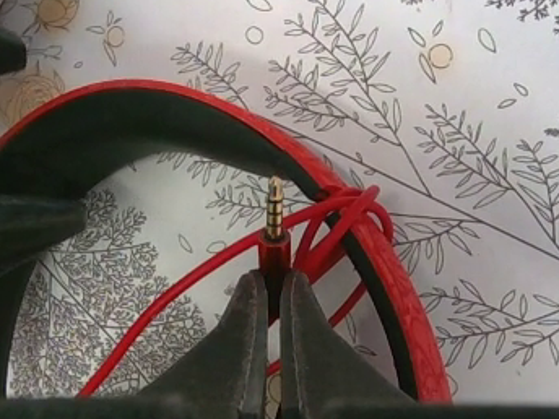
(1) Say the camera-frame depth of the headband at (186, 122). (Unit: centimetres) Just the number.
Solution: 19.2
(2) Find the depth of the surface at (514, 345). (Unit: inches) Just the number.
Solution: 7.3
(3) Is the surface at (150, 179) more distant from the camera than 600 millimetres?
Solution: Nope
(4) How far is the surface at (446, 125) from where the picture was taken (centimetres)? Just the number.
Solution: 19.3
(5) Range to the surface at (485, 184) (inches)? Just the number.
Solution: 7.4
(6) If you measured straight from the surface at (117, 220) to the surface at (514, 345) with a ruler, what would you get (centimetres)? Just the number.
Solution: 14.1
